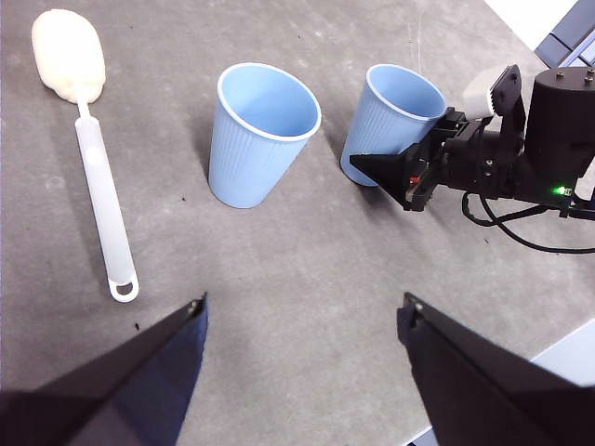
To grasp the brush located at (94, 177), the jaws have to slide left.
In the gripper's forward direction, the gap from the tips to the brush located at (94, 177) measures 21 centimeters.
